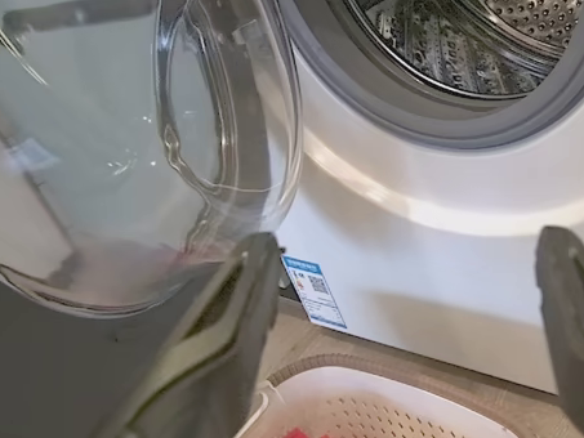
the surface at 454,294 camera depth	63.1 cm
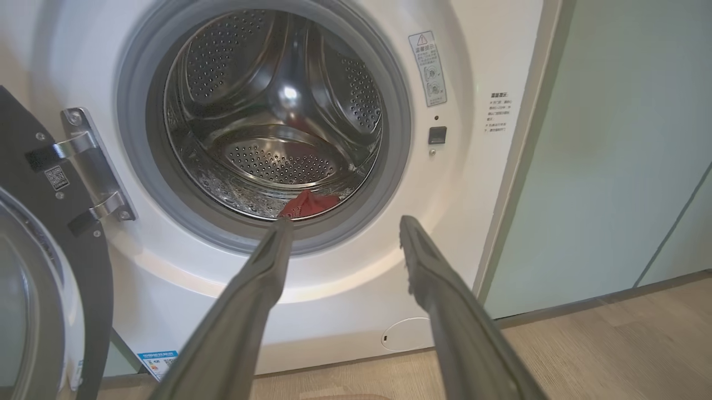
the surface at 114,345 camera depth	43.5 cm
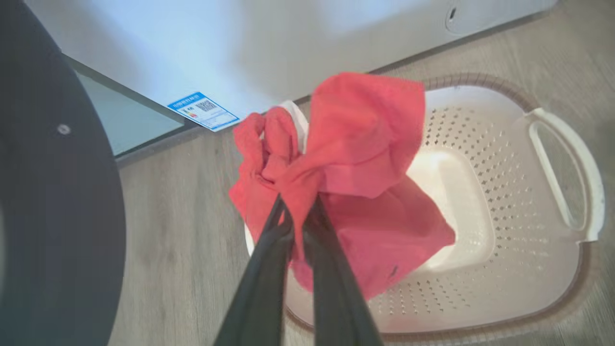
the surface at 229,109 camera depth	42.8 cm
